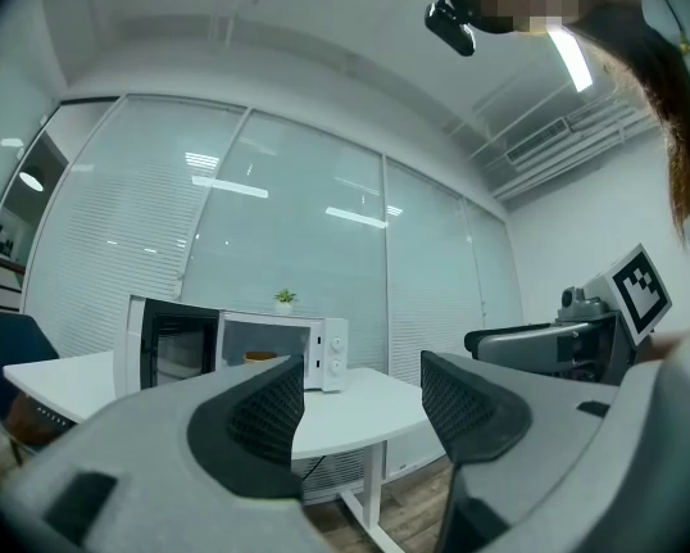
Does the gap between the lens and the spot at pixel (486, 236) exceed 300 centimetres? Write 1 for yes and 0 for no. 0
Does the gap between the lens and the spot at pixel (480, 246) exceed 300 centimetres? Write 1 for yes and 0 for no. 0
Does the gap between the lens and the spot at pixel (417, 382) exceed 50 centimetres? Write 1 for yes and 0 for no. 1
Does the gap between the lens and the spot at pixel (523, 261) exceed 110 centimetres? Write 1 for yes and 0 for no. 1
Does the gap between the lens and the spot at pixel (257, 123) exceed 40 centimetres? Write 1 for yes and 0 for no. 1
